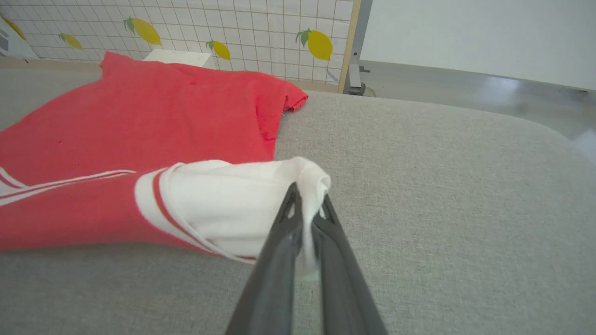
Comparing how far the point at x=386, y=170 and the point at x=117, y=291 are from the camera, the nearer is the point at x=117, y=291.
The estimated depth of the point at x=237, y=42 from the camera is 749 millimeters.
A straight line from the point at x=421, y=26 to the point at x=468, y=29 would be 162 millimeters long.
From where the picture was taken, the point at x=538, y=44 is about 766 millimeters away.
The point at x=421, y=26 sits 792 millimeters from the camera.
